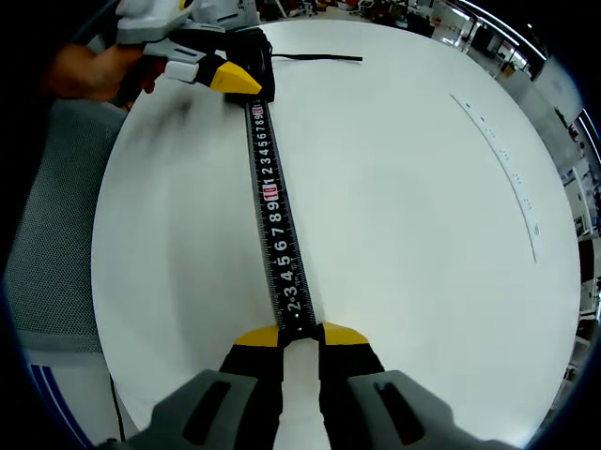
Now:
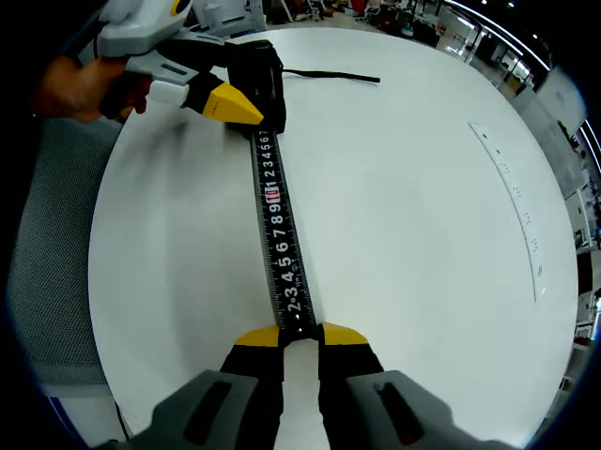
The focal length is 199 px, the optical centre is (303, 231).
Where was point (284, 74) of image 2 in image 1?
[276, 59]
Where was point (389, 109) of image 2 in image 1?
[371, 82]
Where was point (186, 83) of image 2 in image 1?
[196, 63]
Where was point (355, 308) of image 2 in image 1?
[344, 240]
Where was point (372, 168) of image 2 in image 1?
[354, 125]
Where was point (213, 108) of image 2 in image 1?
[219, 81]
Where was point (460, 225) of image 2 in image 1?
[444, 174]
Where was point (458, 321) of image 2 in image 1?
[453, 263]
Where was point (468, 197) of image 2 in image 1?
[450, 152]
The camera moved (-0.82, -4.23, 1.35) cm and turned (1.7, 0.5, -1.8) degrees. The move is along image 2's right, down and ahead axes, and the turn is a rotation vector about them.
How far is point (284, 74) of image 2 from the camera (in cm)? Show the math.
In image 1: (276, 59)
Lens distortion: too large to triangulate
Estimated depth ≈ 21.3 cm
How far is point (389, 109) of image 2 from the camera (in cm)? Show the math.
In image 1: (371, 82)
Lens distortion: too large to triangulate
Estimated depth ≈ 18.9 cm
